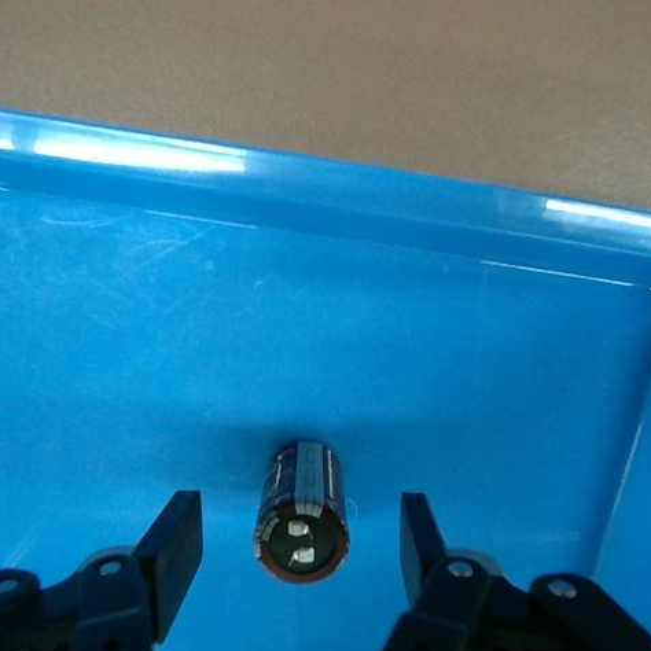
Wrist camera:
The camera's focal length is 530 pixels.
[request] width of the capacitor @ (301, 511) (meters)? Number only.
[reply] 0.027
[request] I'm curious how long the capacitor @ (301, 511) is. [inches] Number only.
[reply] 2.1
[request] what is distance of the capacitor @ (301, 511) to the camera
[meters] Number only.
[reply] 0.163
